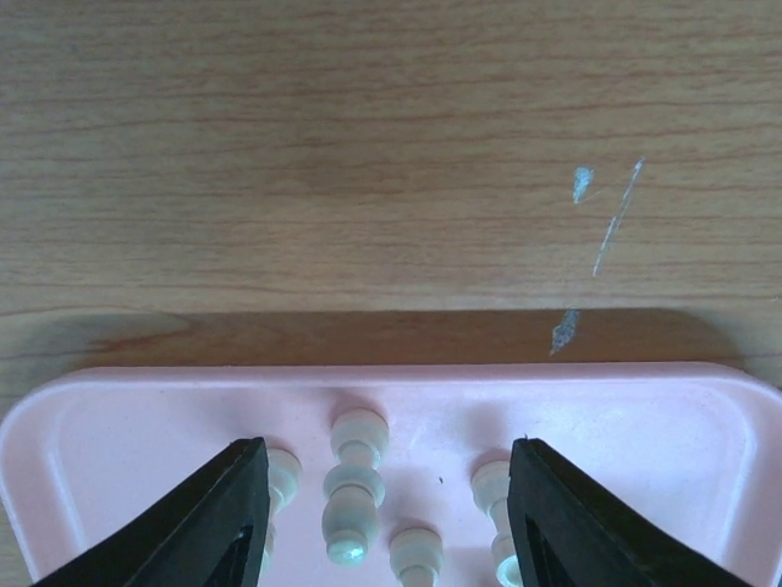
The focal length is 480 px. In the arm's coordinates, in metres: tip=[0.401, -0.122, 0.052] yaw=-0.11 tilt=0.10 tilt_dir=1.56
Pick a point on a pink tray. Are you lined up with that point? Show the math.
Pink tray: pixel (682, 439)
Going straight down, the gripper lands at: (391, 392)
Error right in the picture ≈ 0.083 m
Error up in the picture ≈ -0.019 m
Picture right, in the arm's axes = (cos(yaw), sin(yaw)) = (cos(-0.11), sin(-0.11)) = (0.994, -0.110)
Picture up, in the arm's axes = (-sin(yaw), cos(yaw)) = (0.110, 0.994)
Move = error right × picture right + error up × picture up = 0.083 × (0.994, -0.110) + (-0.019) × (0.110, 0.994) = (0.080, -0.028) m
Target = tip + move = (0.401, -0.122) + (0.080, -0.028) = (0.481, -0.150) m
Length of the move = √(0.080² + (-0.028)²) = 0.085 m
Lined up (within 0.02 m)? 0.085 ≥ 0.02, so no
